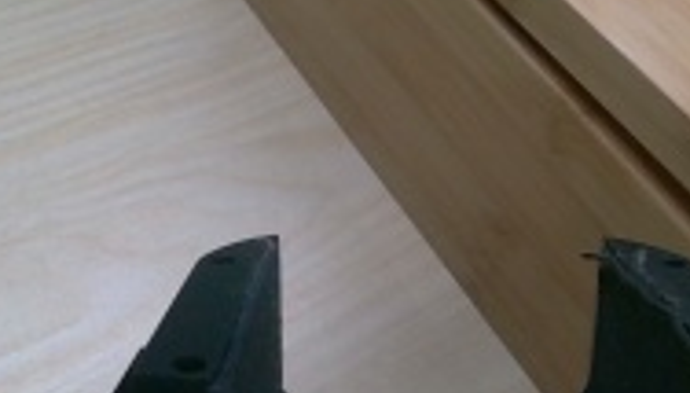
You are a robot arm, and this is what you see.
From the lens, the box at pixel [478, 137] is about 16.9 centimeters away.
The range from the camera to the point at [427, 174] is 19.6 centimeters.
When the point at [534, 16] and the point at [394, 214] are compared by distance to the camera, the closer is the point at [534, 16].
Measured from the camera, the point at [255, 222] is 21.0 centimeters away.
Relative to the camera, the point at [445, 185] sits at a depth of 19.0 centimeters.
